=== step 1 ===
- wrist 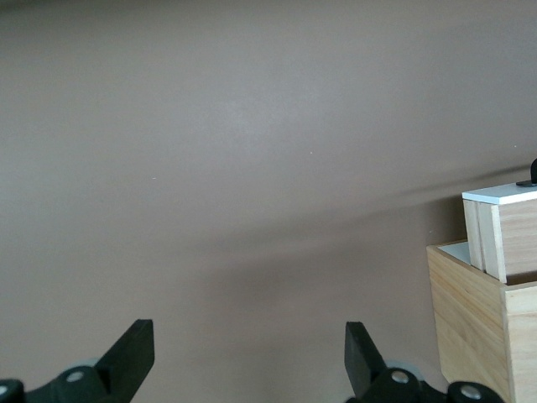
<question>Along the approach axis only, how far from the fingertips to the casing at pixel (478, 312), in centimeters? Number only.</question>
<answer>27.4</answer>
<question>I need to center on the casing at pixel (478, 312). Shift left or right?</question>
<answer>right</answer>
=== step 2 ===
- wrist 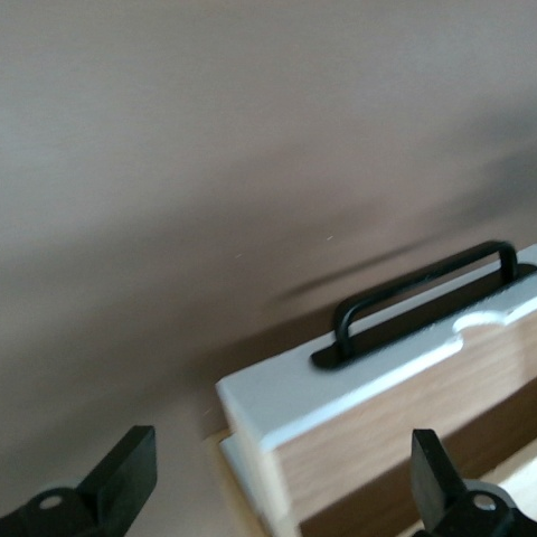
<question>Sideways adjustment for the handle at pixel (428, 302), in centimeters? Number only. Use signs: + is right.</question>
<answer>9.7</answer>
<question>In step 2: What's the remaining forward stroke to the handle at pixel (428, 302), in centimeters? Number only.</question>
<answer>16.5</answer>
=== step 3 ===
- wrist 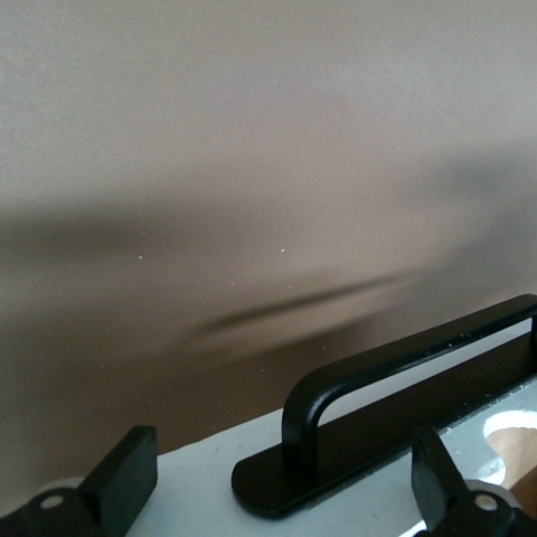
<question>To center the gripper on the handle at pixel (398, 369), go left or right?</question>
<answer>right</answer>
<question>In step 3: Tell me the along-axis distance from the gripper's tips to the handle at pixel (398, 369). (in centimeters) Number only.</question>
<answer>0.6</answer>
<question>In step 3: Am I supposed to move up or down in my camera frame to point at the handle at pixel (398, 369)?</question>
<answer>up</answer>
